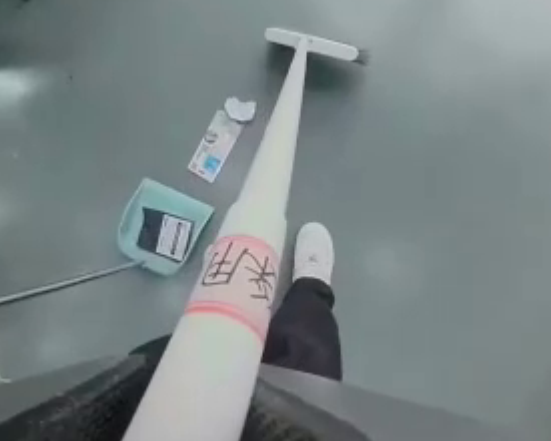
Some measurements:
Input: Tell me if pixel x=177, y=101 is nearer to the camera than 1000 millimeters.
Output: Yep
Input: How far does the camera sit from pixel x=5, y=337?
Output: About 1216 millimeters
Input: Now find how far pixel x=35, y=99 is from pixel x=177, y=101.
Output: About 706 millimeters
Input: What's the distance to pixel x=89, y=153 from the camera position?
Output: About 939 millimeters
